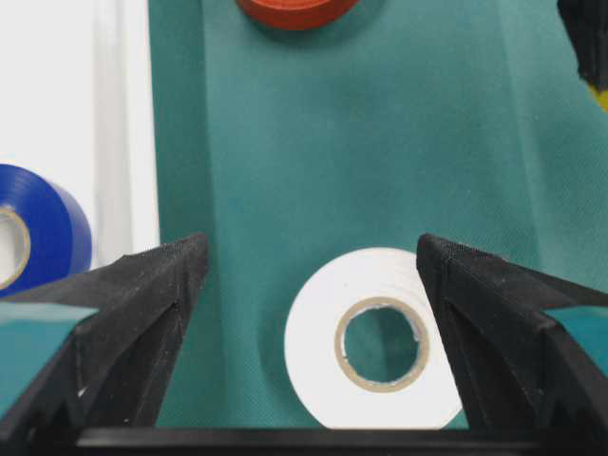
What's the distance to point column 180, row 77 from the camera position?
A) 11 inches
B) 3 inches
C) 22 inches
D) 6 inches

A)

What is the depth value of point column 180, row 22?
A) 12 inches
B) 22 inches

A)

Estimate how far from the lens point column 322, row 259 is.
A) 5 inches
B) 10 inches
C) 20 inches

B)

